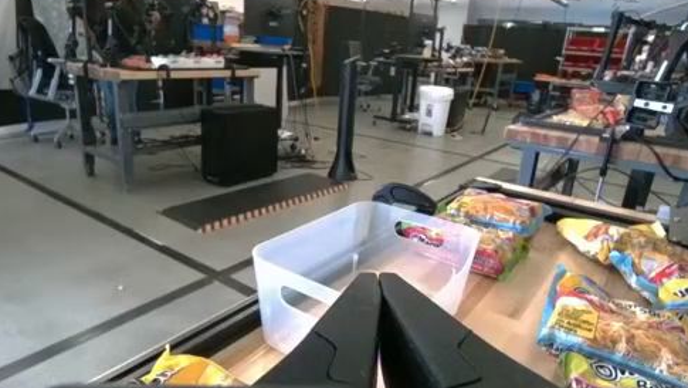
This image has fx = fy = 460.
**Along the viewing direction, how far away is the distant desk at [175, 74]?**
The distance between the lens and the distant desk at [175, 74] is 3.21 m.

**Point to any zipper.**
I can't tell, because I don't see any zipper.

